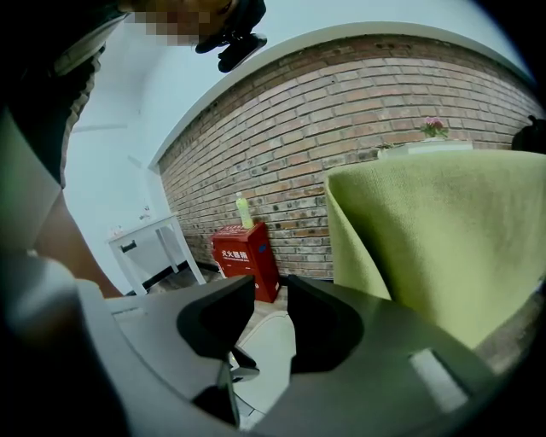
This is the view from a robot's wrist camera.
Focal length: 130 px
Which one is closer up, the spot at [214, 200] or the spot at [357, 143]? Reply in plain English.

The spot at [357, 143] is closer to the camera.

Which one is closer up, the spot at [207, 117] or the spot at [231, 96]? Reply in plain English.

The spot at [231, 96] is closer to the camera.

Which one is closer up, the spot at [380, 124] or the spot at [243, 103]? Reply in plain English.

The spot at [380, 124] is closer to the camera.

